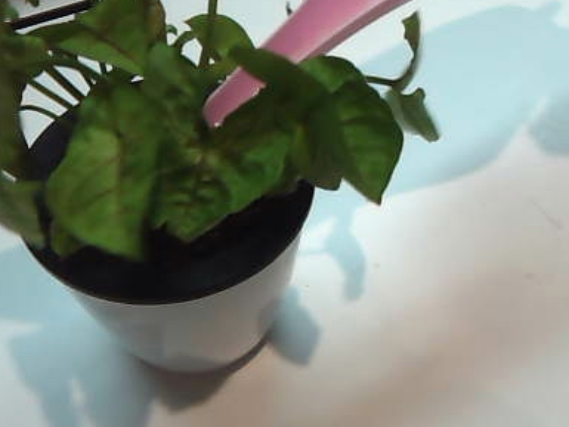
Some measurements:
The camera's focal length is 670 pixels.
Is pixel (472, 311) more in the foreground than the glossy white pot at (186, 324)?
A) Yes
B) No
B)
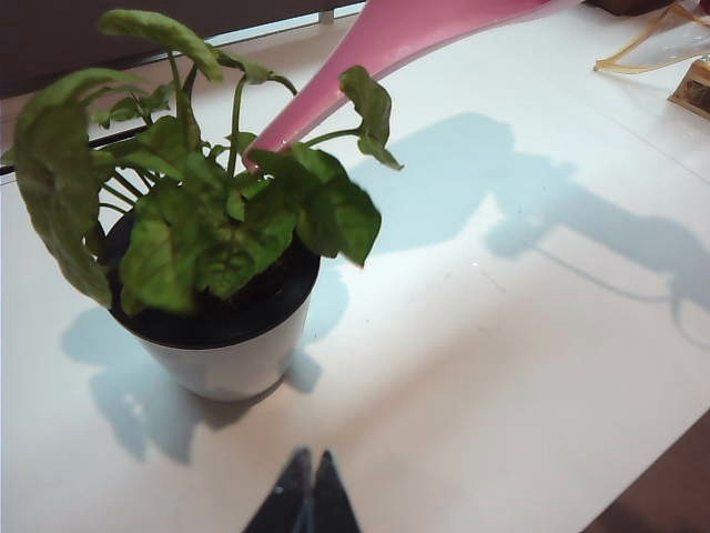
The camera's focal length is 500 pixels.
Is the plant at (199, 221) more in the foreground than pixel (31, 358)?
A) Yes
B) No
A)
